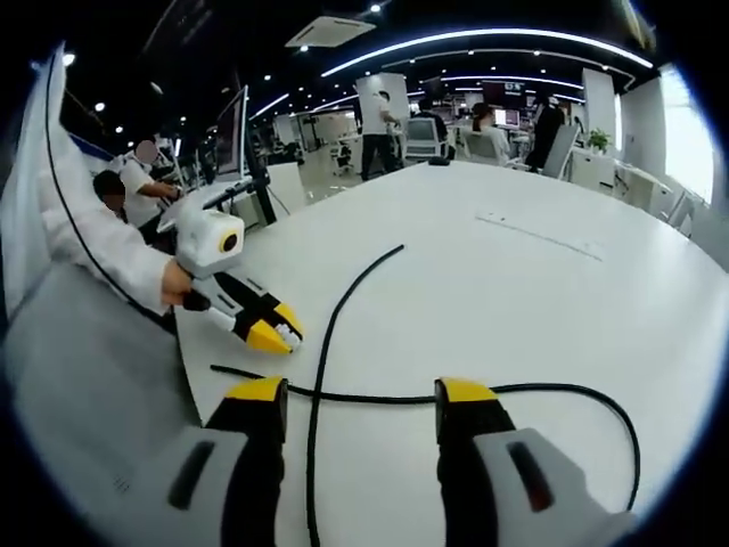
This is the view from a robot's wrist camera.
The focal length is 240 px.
[request] Report the depth value at the point at (x=333, y=372). Answer in centimetres. Roughly is fine.
[reply] 23 cm.
[request] Please compute the straight-line distance between the point at (x=535, y=267) and the point at (x=273, y=143). Answer in centimetres. Roughly is fine.
[reply] 606 cm.
[request] Looking at this photo, is the point at (x=186, y=413) farther from the camera than the point at (x=407, y=456)?
[reply] Yes.
[request] How far from the camera would you say the point at (x=346, y=211) is in centimetres? Roughly is fine.
[reply] 59 cm.
[request] Along the viewing direction, how far away is the point at (x=273, y=143) in centimetres? Roughly is fine.
[reply] 487 cm.
[request] Identify whichever of the point at (x=269, y=124) and the point at (x=535, y=267) lies farther from the camera.
[reply] The point at (x=269, y=124).
[request] Taking depth into account, what's the distance between the point at (x=269, y=124) and the point at (x=186, y=413) in centimetres? Roughly is fine.
[reply] 621 cm.
